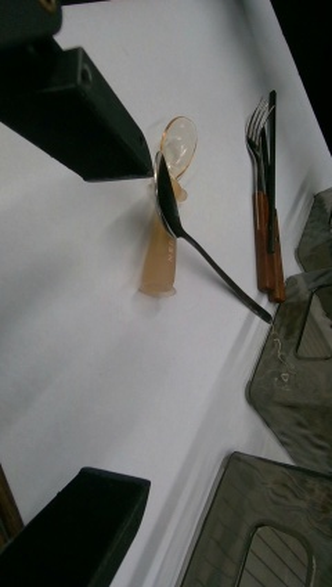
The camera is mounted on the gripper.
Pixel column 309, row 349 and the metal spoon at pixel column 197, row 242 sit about 11.4 centimeters from each other.
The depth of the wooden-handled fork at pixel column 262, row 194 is 28.5 centimeters.
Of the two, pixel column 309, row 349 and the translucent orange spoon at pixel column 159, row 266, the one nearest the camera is the translucent orange spoon at pixel column 159, row 266.
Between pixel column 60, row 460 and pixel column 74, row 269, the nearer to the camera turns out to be pixel column 60, row 460.
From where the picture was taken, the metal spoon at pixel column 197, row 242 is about 20.4 centimeters away.
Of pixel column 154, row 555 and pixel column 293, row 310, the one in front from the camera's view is pixel column 154, row 555.
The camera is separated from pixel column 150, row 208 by 19.2 centimeters.
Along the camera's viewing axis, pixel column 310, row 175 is 41.9 centimeters out.
